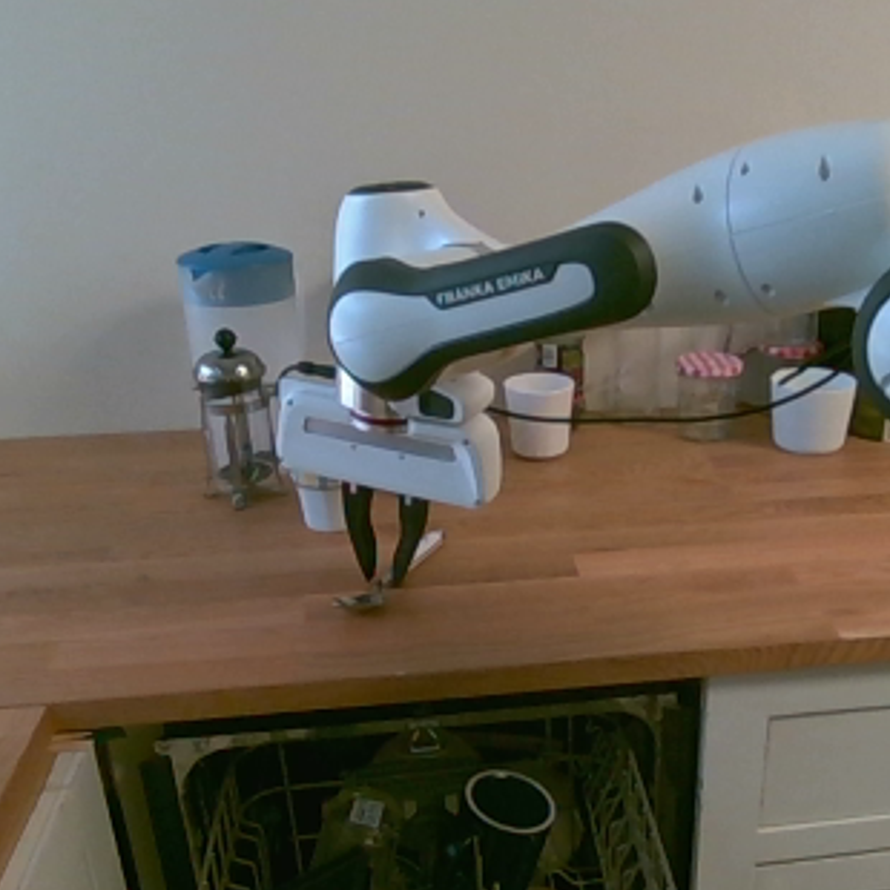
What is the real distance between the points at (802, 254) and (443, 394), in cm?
35.1
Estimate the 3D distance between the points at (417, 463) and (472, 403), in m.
0.08
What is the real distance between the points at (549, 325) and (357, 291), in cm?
14.6
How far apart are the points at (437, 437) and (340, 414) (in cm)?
9.2
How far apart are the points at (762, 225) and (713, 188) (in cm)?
4.5
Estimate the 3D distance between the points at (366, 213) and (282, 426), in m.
0.22
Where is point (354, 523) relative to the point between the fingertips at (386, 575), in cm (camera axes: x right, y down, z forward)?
-2.4, -4.7, -2.6
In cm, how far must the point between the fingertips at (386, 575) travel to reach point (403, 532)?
6.0
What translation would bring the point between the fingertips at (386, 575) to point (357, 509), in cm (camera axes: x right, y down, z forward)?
-2.0, -5.9, -3.4
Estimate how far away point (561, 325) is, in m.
0.73
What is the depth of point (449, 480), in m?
0.96
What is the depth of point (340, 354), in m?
0.81
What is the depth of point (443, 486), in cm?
96.9
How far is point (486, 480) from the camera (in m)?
0.96
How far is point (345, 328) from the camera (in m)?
0.79
